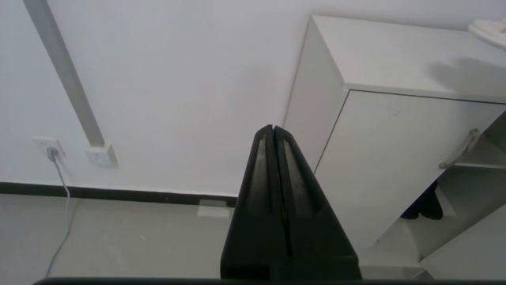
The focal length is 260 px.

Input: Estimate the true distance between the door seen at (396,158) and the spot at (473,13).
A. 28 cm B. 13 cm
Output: A
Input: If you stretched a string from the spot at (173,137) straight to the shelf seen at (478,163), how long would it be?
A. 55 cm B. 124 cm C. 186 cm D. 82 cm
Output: A
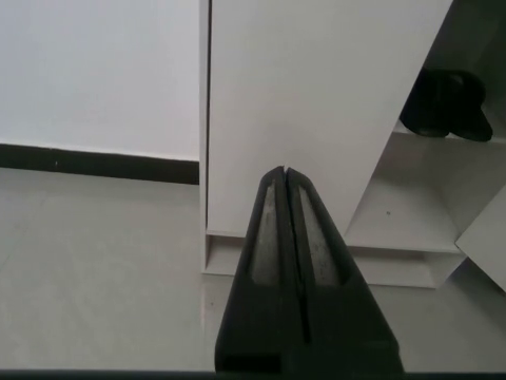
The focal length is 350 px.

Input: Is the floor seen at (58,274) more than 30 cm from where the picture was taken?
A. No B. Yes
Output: B
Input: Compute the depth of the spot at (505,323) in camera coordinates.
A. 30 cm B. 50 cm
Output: B
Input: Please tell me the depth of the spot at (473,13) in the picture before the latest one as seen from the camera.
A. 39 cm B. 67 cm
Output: A
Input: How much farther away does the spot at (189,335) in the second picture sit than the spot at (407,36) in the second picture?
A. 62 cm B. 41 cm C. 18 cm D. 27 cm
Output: C
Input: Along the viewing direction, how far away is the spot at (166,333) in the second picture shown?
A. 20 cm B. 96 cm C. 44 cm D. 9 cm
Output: C
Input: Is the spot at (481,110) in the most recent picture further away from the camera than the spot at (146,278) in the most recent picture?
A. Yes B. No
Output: B
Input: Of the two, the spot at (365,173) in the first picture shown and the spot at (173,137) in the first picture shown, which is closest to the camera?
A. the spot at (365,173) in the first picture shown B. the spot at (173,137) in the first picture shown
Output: A
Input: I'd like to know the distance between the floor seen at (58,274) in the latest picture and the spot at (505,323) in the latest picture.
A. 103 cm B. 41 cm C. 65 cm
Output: C
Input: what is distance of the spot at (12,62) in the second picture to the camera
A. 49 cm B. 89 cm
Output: A
